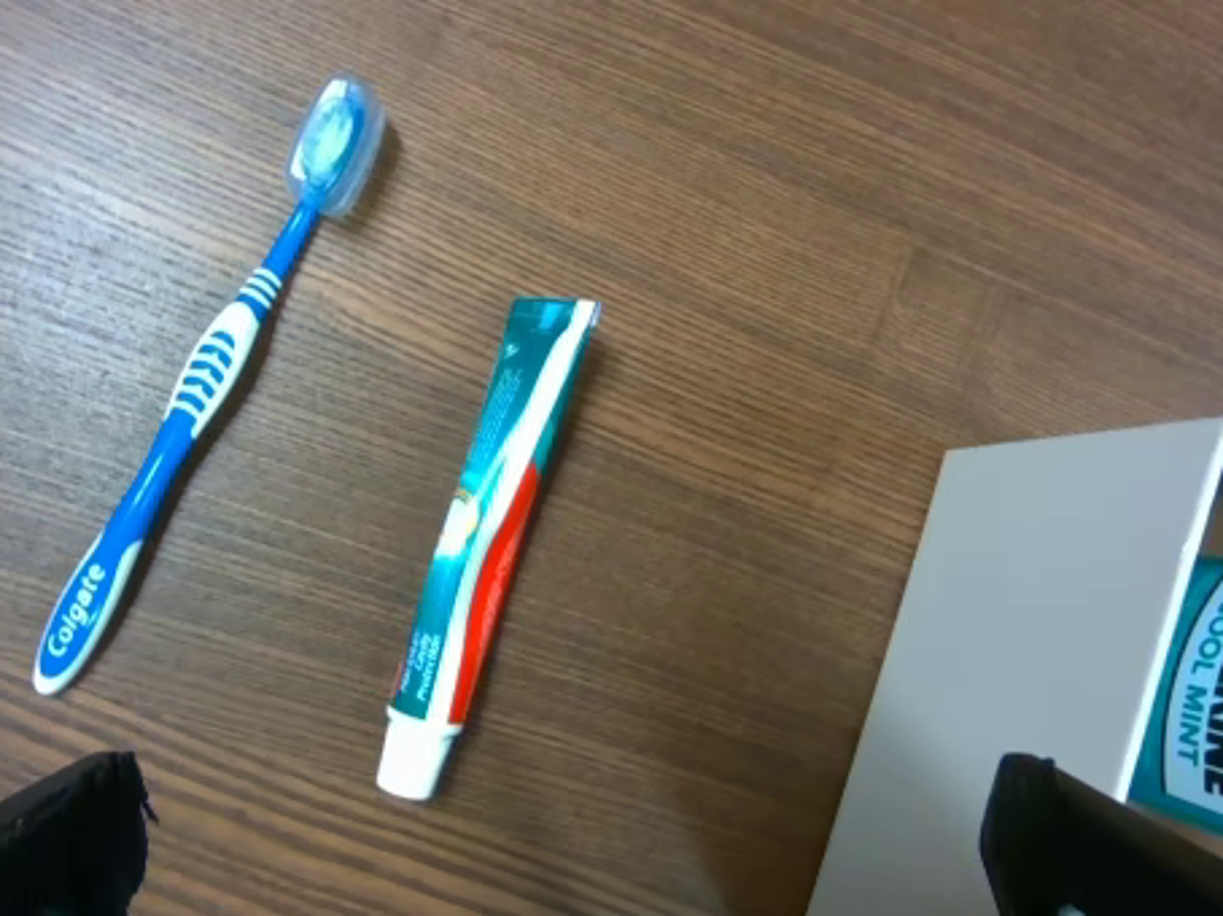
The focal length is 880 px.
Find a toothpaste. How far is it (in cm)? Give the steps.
Location: (470, 577)
Edges: (398, 792), (558, 300)
Size in the image = sqrt((558 - 398)^2 + (792 - 300)^2) = 517 px
Physical size ≈ 14.1 cm
Distance from the camera = focal length * physical size / size in the image = 880 * 14.1 / 517 = 24.0 cm
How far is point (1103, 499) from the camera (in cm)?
20.7
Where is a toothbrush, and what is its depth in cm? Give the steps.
Location: (332, 160)
Edges: (56, 693), (367, 87)
Size in the image = sqrt((367 - 56)^2 + (693 - 87)^2) = 681 px
Physical size ≈ 18.3 cm
Distance from the camera = focal length * physical size / size in the image = 880 * 18.3 / 681 = 23.6 cm
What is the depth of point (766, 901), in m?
0.267
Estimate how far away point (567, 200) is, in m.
0.265
